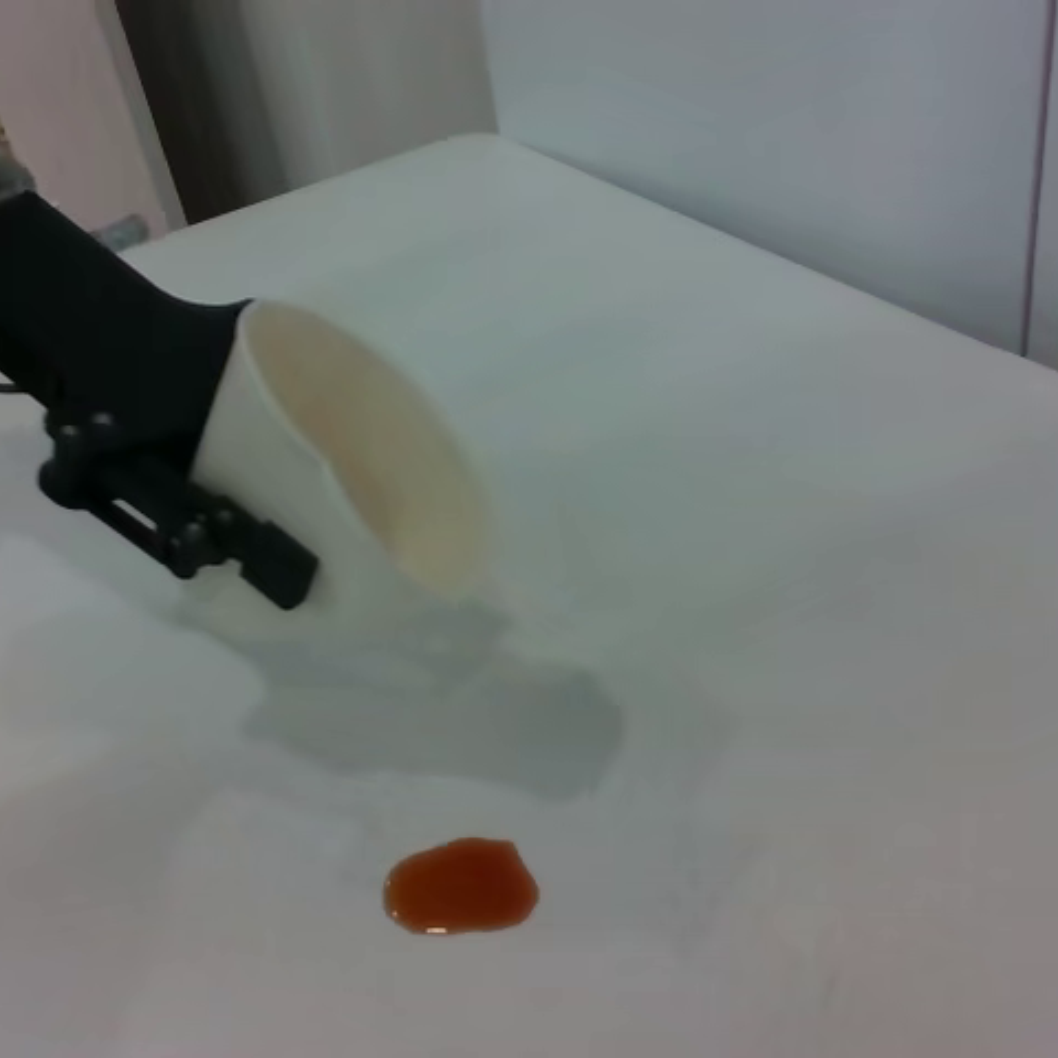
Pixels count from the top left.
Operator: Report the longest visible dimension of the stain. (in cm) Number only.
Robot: 4.3
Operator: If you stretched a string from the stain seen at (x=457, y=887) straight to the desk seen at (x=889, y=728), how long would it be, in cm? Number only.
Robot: 13.7
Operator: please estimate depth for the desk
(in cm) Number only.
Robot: 40.0
